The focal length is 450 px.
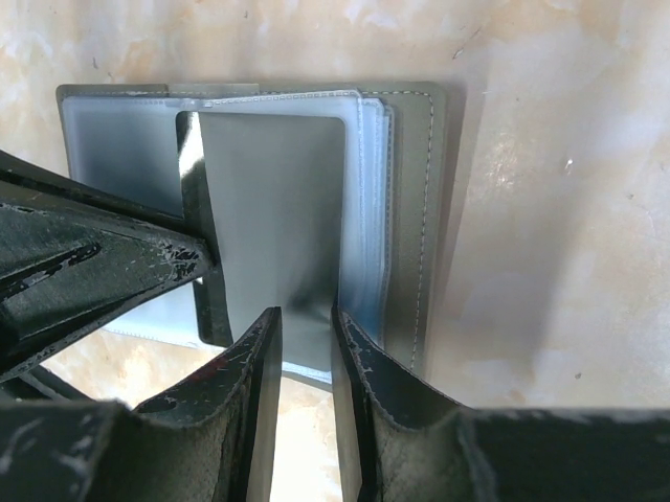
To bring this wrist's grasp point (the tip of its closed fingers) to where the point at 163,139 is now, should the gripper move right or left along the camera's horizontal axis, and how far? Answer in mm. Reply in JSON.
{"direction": "left", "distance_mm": 52}

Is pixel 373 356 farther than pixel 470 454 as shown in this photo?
Yes

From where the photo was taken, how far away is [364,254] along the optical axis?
138 mm

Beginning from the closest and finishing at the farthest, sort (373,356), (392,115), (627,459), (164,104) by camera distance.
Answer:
(627,459), (373,356), (392,115), (164,104)

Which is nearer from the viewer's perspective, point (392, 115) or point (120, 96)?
point (392, 115)

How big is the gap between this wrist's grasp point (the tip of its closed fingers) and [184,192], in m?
0.063

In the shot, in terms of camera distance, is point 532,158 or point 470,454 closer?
point 470,454

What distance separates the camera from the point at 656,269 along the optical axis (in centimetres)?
11.0

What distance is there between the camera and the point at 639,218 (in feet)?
0.361

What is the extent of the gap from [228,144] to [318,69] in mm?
38

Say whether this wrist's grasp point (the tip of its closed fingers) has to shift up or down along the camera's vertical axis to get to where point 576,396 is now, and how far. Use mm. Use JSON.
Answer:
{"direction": "down", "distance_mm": 18}

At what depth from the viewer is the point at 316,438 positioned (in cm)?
17.2

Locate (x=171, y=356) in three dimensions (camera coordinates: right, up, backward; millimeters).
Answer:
(-76, -49, -206)

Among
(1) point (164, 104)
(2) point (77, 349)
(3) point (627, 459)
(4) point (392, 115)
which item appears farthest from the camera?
(2) point (77, 349)

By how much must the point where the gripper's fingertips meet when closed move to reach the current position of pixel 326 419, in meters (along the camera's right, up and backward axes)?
(0.006, -0.041, -0.019)

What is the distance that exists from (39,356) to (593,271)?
0.532 ft

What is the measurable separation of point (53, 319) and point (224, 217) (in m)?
0.064

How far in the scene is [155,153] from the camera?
16.5 cm

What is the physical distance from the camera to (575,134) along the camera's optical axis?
11.3 centimetres

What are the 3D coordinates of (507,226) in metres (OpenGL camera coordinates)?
(0.047, 0.007, -0.125)

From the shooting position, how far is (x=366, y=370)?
9.2 cm

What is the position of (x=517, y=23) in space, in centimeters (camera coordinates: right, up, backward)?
(4.6, 5.7, -11.5)

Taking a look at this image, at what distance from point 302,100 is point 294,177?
2.3 cm

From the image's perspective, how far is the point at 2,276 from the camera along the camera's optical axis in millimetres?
132

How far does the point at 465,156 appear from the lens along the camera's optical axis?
127 mm

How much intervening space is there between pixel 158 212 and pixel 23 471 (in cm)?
13.3
